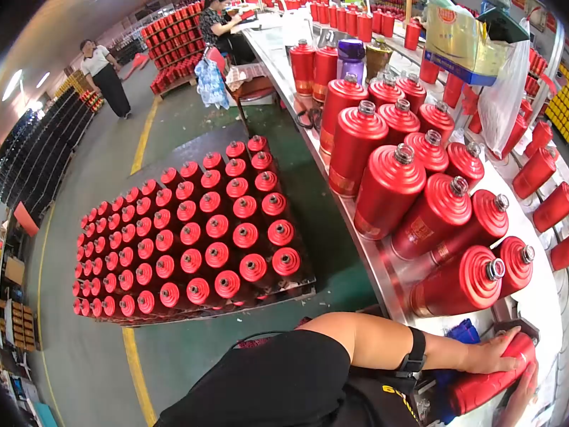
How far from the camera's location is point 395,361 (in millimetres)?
214

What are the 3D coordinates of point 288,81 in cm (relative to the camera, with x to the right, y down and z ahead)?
(1.1, -49.8, 71.7)

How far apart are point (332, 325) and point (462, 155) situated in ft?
1.095

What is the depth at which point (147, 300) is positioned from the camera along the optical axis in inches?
22.61

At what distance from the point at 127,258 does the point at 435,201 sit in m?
0.902

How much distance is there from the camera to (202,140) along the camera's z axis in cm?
145.5

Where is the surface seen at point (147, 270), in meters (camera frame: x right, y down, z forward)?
(-0.472, 0.186, 0.625)

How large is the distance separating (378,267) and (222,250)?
0.451m

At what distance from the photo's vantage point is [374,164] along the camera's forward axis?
261 mm

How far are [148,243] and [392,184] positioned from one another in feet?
2.512

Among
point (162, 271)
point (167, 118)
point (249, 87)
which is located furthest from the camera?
point (167, 118)

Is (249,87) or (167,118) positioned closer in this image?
(249,87)

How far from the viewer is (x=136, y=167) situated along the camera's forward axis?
1555 mm

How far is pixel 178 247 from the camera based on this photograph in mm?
1211

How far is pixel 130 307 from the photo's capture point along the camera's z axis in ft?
1.864

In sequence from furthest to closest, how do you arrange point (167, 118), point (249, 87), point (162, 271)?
point (167, 118) → point (249, 87) → point (162, 271)

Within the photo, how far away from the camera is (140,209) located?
0.754m

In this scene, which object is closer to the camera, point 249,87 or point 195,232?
point 195,232

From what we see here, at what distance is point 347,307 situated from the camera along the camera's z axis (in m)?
0.925

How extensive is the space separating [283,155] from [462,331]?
1.558 meters

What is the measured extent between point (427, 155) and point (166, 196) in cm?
84.6

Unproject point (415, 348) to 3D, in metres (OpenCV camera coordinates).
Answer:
(0.176, 0.180, 0.214)
